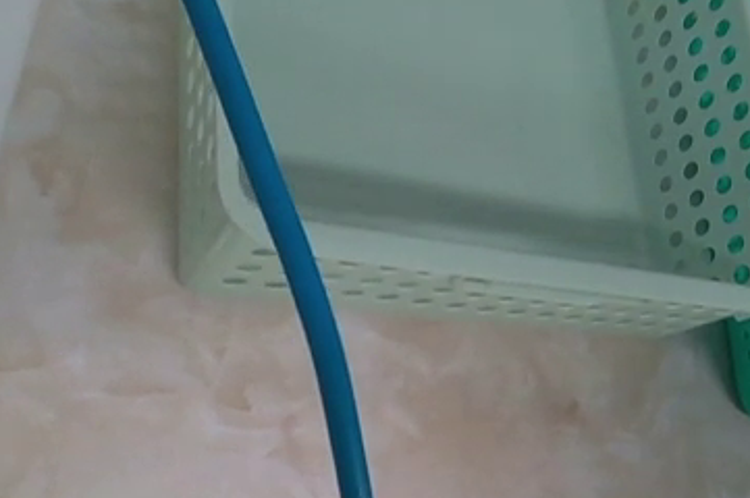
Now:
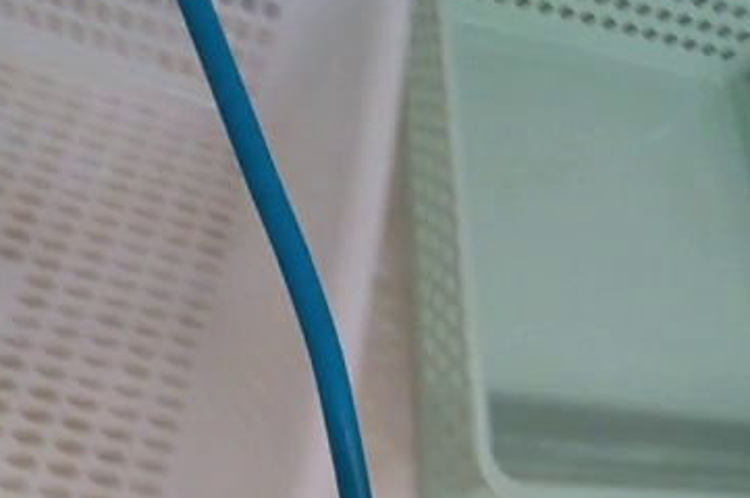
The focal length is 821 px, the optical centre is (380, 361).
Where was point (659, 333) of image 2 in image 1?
[478, 107]
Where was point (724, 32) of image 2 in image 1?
out of view
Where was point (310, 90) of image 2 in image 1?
out of view
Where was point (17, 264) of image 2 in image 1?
out of view
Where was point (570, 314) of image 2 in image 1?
[375, 74]
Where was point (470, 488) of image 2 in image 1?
[217, 232]
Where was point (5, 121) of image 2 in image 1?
out of view
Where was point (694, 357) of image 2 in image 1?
[516, 138]
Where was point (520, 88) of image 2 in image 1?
out of view
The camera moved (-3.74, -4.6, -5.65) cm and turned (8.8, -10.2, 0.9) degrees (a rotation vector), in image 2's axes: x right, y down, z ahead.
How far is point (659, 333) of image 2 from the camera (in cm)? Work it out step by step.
Match in image 1: (478, 107)
Lens distortion: small
Corrected for the turn = (478, 107) rotated by (-8.8, 10.2, -0.9) degrees = (622, 231)
Shift in y = 231 - 333 = -102 px
Pixels from centre = 231 - 361 = -130 px
Depth = (focal length × move down - pixels from centre × move ahead) / shift = (821 × (-4.6) - (-130) × (-5.65)) / (-102) = (-3776.6 - 734.5) / (-102) = -4511.1 / (-102) = 44.2 cm
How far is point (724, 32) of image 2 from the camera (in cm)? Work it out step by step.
Match in image 1: out of view, so can't triangulate
Estimated depth ≈ 51.0 cm
